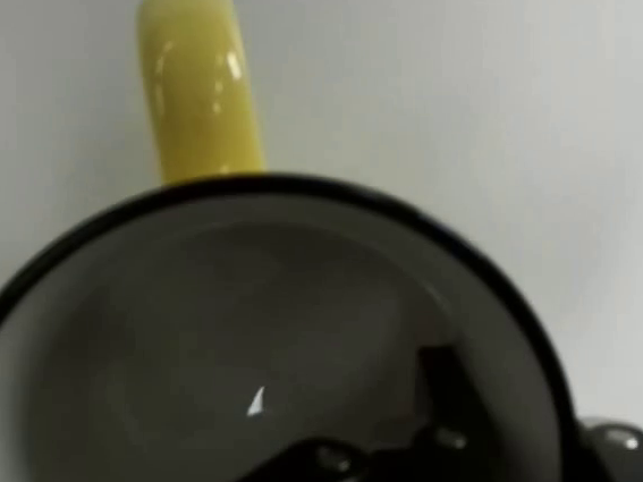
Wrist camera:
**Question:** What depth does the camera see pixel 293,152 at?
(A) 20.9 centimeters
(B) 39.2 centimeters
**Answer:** A

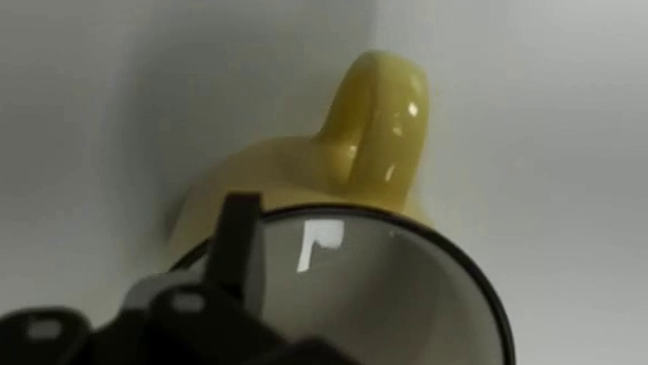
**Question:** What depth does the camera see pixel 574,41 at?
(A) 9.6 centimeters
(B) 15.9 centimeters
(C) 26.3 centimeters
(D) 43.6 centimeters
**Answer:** C

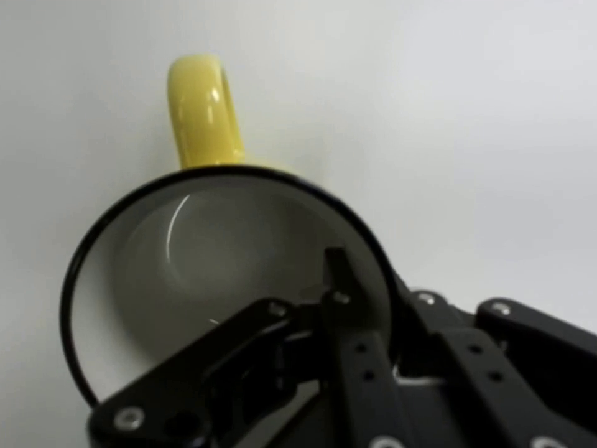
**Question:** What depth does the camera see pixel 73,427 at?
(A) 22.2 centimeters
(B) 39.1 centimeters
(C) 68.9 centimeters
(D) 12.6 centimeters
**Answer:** A

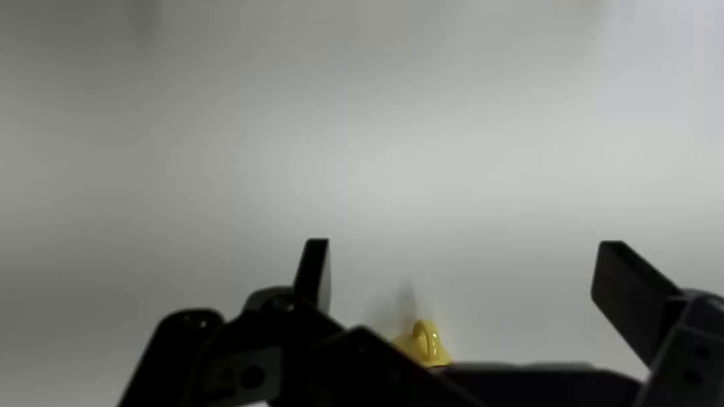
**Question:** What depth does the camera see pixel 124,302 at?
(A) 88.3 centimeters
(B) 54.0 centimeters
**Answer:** B

